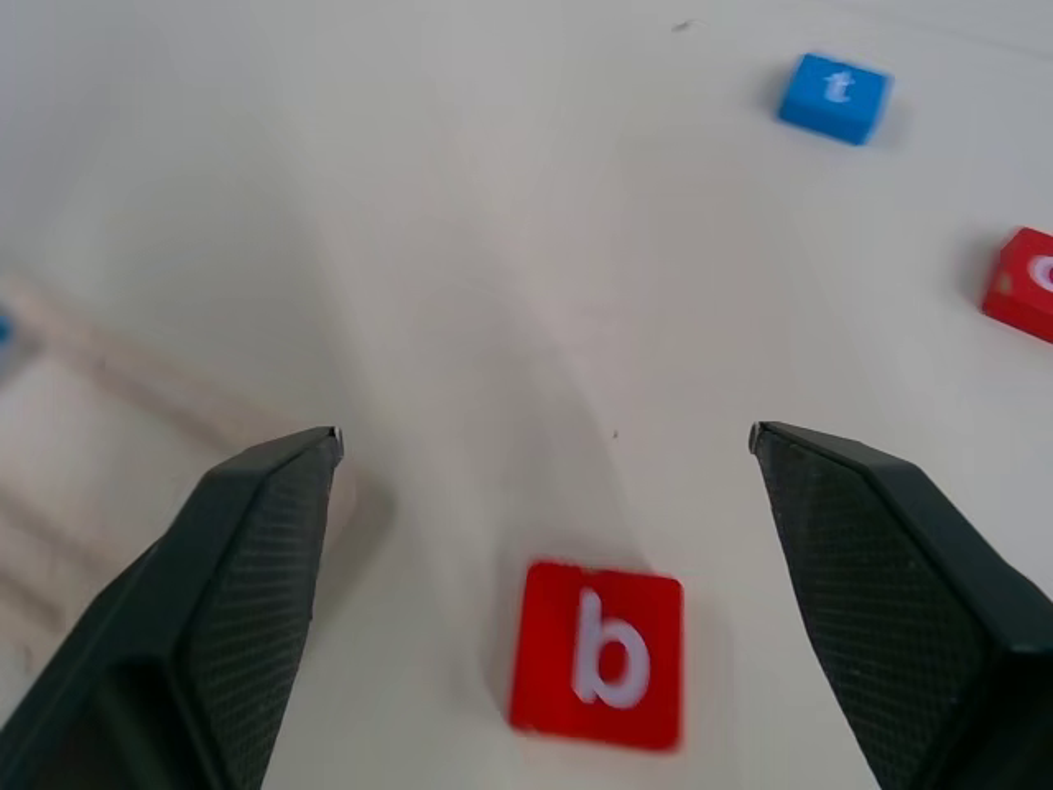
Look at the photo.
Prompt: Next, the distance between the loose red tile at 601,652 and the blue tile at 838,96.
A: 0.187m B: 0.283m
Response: A

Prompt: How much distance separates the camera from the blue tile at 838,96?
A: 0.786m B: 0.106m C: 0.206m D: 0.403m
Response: C

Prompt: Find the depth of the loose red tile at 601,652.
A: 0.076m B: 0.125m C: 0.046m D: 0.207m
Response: B

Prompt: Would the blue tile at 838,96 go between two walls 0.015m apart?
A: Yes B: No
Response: B

